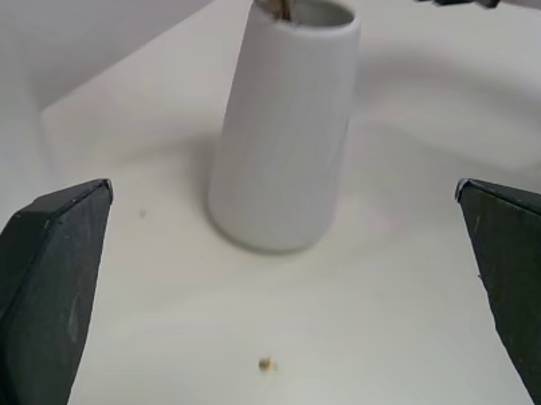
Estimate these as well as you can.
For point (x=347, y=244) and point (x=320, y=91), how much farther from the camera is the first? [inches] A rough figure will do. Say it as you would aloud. Three inches
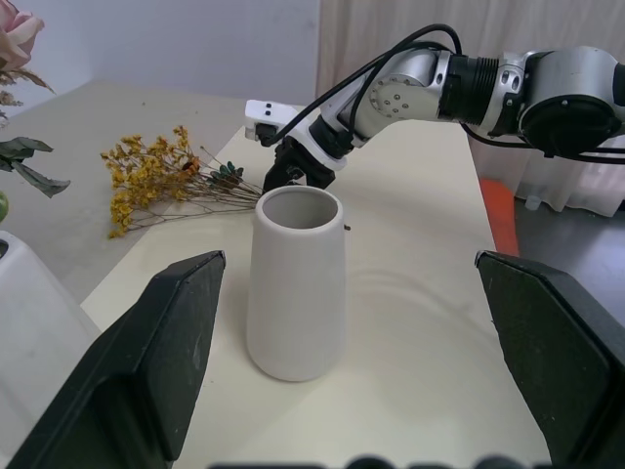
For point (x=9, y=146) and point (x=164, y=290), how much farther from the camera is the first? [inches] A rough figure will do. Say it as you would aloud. Five inches
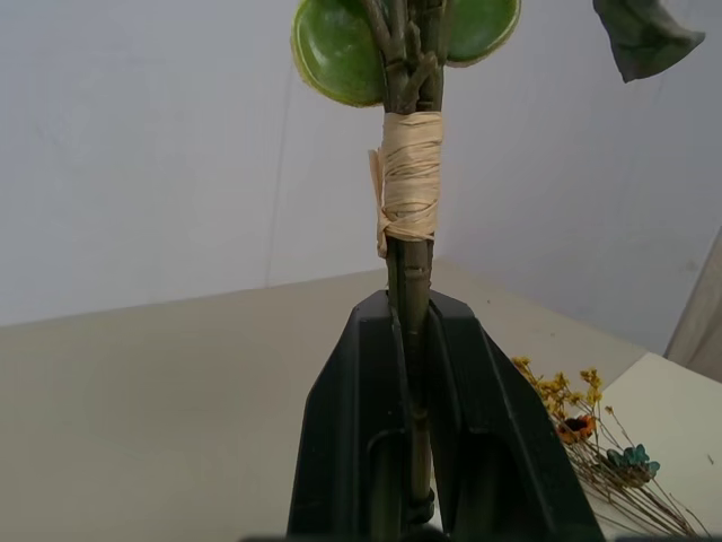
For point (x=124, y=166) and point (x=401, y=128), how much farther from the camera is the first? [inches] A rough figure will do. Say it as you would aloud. Fourteen inches
